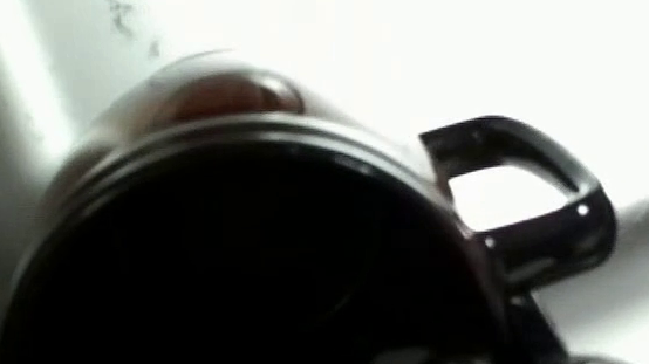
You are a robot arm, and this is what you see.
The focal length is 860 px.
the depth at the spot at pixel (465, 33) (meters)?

~0.280 meters

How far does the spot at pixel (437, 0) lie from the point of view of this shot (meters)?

~0.277 meters

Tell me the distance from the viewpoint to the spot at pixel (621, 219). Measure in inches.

~11.6 inches

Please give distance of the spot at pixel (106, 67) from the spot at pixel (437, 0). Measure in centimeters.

~10.4 centimeters

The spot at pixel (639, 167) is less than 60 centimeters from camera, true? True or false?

true

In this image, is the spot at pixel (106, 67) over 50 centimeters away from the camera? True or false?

false

